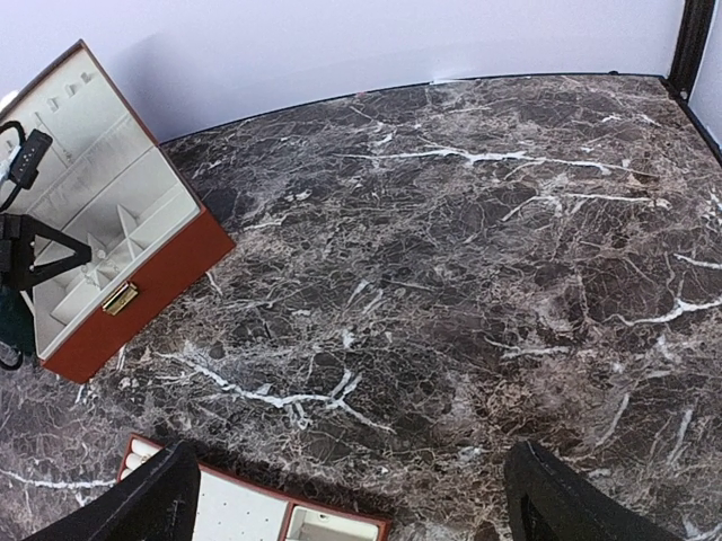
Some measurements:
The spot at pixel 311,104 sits 47.3 centimeters from the camera.
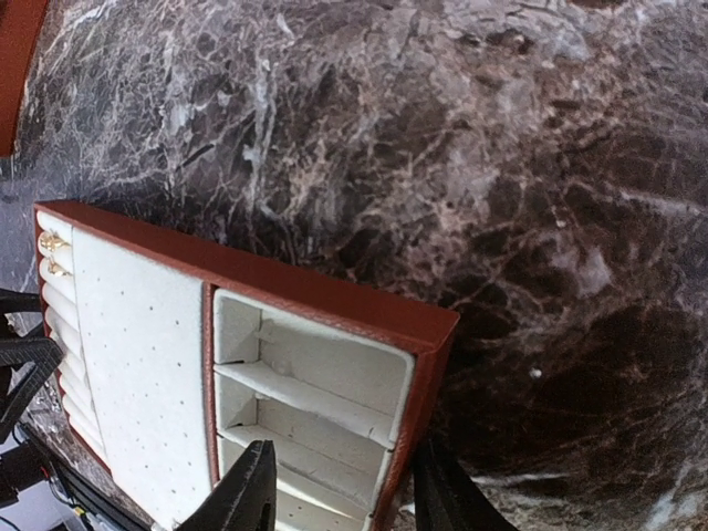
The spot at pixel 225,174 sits 11.5 centimeters from the camera.
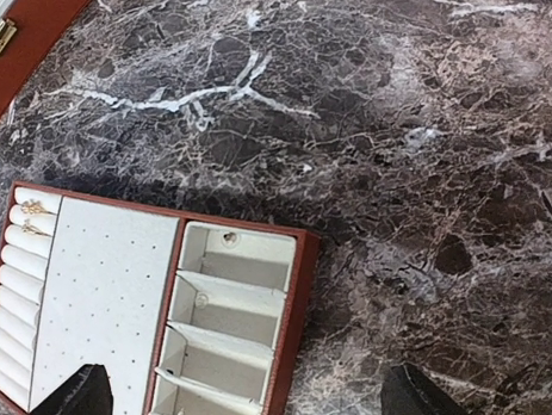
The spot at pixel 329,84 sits 19.7 centimeters from the camera.
